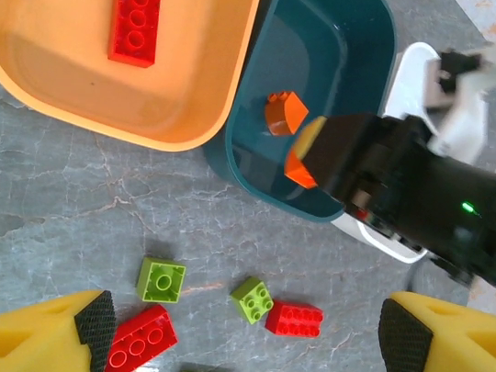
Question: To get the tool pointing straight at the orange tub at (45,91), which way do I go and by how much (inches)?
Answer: left by 5.8, up by 0.5

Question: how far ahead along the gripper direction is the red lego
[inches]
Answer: 8.9

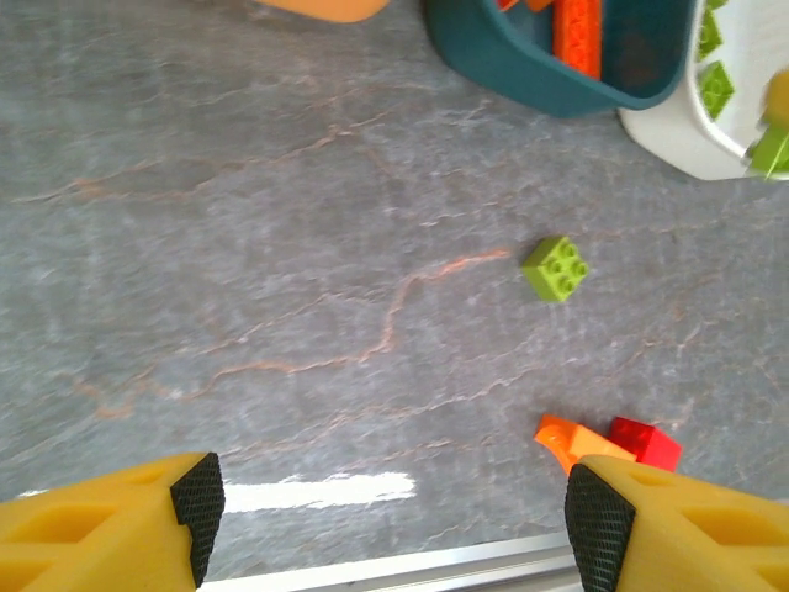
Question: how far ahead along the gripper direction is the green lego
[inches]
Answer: 8.7

